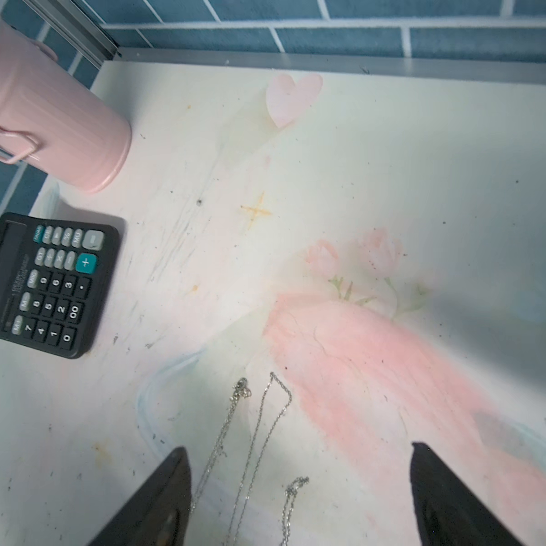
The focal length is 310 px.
- Suppose the right side of the image were blacked out. Would the black calculator be hidden?
- No
- If you covered the half of the photo that doesn't show the black calculator, which half would stay visible, left or right?
- Left
